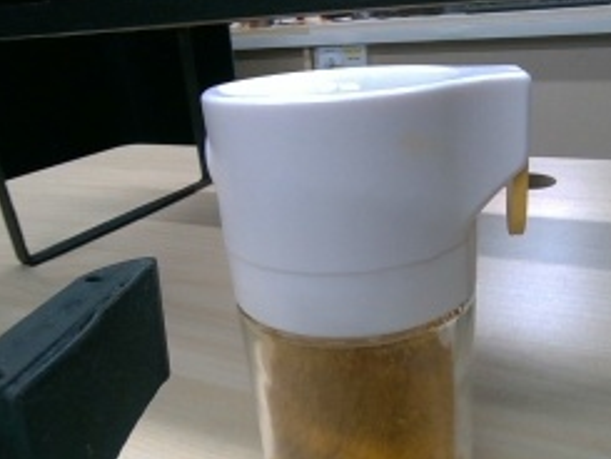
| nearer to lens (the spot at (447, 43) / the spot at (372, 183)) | the spot at (372, 183) |
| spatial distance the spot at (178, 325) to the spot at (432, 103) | 9.7 inches |
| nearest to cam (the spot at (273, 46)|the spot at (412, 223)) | the spot at (412, 223) |
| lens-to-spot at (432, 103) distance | 3.8 inches |
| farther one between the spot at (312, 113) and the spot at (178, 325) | the spot at (178, 325) |
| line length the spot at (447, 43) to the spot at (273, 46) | 23.6 inches |
